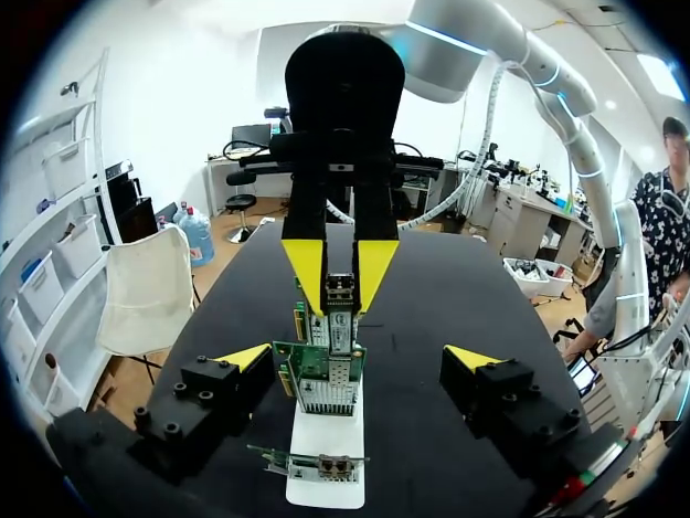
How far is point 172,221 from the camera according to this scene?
1.732 metres

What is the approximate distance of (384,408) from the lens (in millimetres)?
241

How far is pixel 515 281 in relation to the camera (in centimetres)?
47.0

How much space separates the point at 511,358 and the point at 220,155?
315.3 centimetres

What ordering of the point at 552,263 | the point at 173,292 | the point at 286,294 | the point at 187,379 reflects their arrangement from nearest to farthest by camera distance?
1. the point at 187,379
2. the point at 286,294
3. the point at 173,292
4. the point at 552,263

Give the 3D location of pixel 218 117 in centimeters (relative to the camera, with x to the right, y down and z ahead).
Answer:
(-159.6, -175.2, 217.5)

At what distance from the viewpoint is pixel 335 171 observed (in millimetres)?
146

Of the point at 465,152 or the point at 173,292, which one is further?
the point at 465,152

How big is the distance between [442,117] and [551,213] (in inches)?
69.17

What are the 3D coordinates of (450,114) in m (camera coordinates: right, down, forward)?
(1.295, -1.824, 2.272)

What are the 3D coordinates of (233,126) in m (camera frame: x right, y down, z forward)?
(-1.549, -1.816, 2.549)

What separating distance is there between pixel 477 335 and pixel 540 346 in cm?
14.9

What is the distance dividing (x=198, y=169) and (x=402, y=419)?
2.856 m

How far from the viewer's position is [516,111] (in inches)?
77.82

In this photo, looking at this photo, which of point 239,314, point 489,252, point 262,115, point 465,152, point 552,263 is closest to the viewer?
point 239,314

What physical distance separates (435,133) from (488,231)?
142.7cm

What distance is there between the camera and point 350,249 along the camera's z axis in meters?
0.556

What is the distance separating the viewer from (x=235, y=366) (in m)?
0.071

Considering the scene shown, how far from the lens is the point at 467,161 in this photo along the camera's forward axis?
211.9cm

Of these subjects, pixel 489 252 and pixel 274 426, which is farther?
pixel 489 252

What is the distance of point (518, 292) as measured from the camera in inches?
17.08

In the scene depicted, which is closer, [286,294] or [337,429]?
[337,429]

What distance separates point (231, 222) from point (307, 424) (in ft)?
8.746
